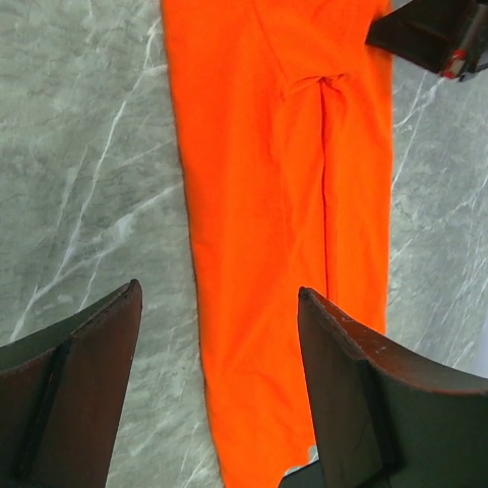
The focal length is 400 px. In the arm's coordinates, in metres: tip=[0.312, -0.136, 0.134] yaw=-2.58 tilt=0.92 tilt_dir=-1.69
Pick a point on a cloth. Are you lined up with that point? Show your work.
Cloth: pixel (282, 92)
Spot straight below the gripper: (97, 241)
Gap right in the picture ≈ 0.134 m
Gap up in the picture ≈ 0.097 m
Picture right, in the arm's axes = (cos(yaw), sin(yaw)) = (cos(-2.58), sin(-2.58)) = (-0.846, -0.533)
Picture up, in the arm's axes = (-sin(yaw), cos(yaw)) = (0.533, -0.846)
Move = gap right × picture right + gap up × picture up = 0.134 × (-0.846, -0.533) + 0.097 × (0.533, -0.846) = (-0.062, -0.153) m
Target = tip + move = (0.312, -0.136) + (-0.062, -0.153) = (0.250, -0.289) m
Length of the move = √((-0.062)² + (-0.153)²) = 0.165 m
Lined up (within 0.02 m)? 0.165 ≥ 0.02, so no
